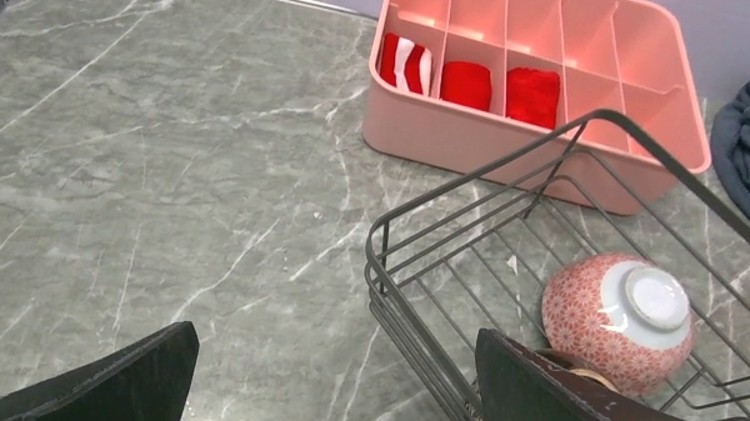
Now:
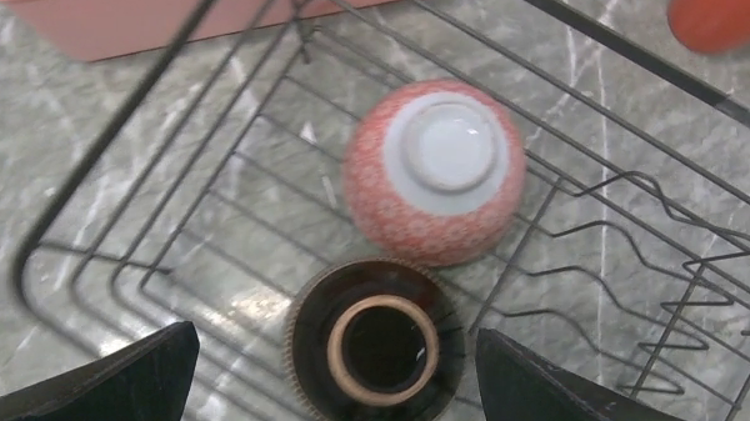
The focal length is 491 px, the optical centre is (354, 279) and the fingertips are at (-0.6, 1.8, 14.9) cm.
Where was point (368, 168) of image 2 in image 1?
[584, 290]
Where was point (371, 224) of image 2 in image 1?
[567, 333]
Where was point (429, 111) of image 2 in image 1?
[642, 270]
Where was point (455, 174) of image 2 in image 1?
[658, 315]
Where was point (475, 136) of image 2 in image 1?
[674, 297]
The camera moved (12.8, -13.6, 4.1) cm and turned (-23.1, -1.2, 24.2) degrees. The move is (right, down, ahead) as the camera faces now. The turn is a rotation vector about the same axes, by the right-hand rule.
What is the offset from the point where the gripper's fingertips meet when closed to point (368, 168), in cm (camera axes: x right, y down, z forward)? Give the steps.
In image 1: (584, 290)
Lens distortion: small
Without the rotation = (584, 290) rotated by (23.1, 1.2, -24.2) degrees = (562, -28)
Disparity in y = -28 - 168 = -196 px
Pixels from centre = -28 - 279 = -307 px
Depth = (focal length * move down - pixels from centre * move ahead) / disparity = (491 * (-13.6) - (-307) * 4.1) / (-196) = (-6677.6 - (-1258.7)) / (-196) = -5418.9 / (-196) = 27.6 cm
Right of the camera = (x - centre x) * depth / focal length = (368 - 354) * 27.6 / 491 = 0.8 cm
Down from the camera = (y - centre y) * depth / focal length = (168 - 279) * 27.6 / 491 = -6.2 cm
From the fingertips = (right, down, depth) - fingertips = (0.8, -6.2, 27.6) - (-0.6, 1.8, 14.9) = (1.4, -8.0, 12.7) cm
Between the fingers? no
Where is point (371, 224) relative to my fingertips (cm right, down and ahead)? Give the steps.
In image 1: (567, 333)
Lens distortion: small
Without the rotation = (567, 333) rotated by (23.1, 1.2, -24.2) degrees = (556, 31)
Disparity in y = 31 - 224 = -193 px
Pixels from centre = 31 - 279 = -248 px
Depth = (focal length * move down - pixels from centre * move ahead) / disparity = (491 * (-13.6) - (-248) * 4.1) / (-193) = (-6677.6 - (-1016.8)) / (-193) = -5660.8 / (-193) = 29.3 cm
Right of the camera = (x - centre x) * depth / focal length = (371 - 354) * 29.3 / 491 = 1.0 cm
Down from the camera = (y - centre y) * depth / focal length = (224 - 279) * 29.3 / 491 = -3.3 cm
From the fingertips = (right, down, depth) - fingertips = (1.0, -3.3, 29.3) - (-0.6, 1.8, 14.9) = (1.6, -5.1, 14.4) cm
Between the fingers? no
